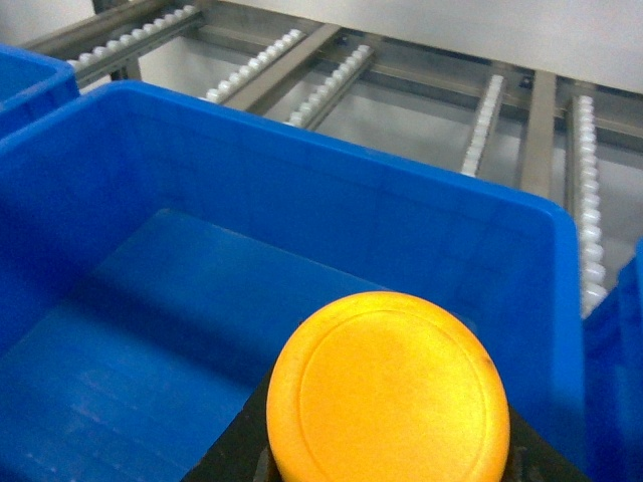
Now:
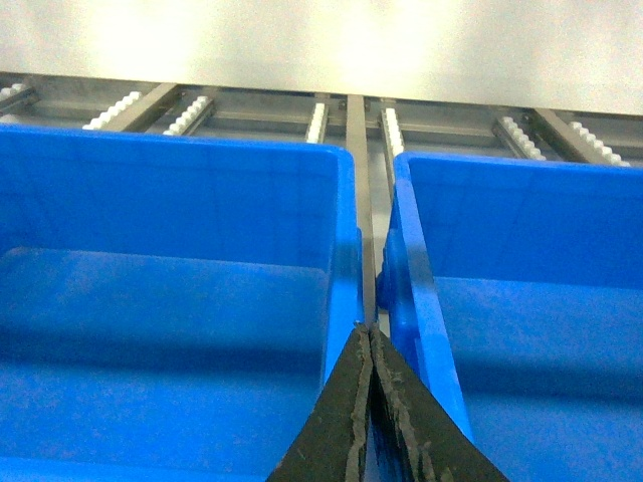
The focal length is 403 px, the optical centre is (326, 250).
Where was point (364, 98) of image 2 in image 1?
[556, 79]
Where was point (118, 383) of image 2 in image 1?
[237, 399]
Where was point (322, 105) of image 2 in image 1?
[500, 79]
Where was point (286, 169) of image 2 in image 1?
[476, 213]
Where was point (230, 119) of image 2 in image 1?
[389, 77]
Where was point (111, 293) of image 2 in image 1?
[243, 287]
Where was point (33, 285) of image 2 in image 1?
[174, 257]
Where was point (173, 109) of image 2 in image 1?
[331, 55]
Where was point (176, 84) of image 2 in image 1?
[339, 28]
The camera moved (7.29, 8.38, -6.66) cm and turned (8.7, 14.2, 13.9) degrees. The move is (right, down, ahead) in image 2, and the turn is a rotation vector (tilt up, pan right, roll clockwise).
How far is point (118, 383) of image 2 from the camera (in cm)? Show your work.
In image 1: (237, 399)
Lens distortion: small
Corrected for the turn = (237, 399) rotated by (-8.7, -14.2, -13.9) degrees = (168, 523)
Shift in y = 523 - 383 = 140 px
Pixels from centre = 523 - 250 = 273 px
Depth = (focal length * move down - pixels from centre * move ahead) / shift = (403 * 8.38 - 273 * (-6.66)) / 140 = (3377.14 - (-1818.18)) / 140 = 5195.32 / 140 = 37.1 cm
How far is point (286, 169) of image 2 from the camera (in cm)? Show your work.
In image 1: (476, 213)
Lens distortion: small
Corrected for the turn = (476, 213) rotated by (-8.7, -14.2, -13.9) degrees = (365, 253)
Shift in y = 253 - 169 = 84 px
Pixels from centre = 253 - 250 = 3 px
Depth = (focal length * move down - pixels from centre * move ahead) / shift = (403 * 8.38 - 3 * (-6.66)) / 84 = (3377.14 - (-19.98)) / 84 = 3397.12 / 84 = 40.4 cm
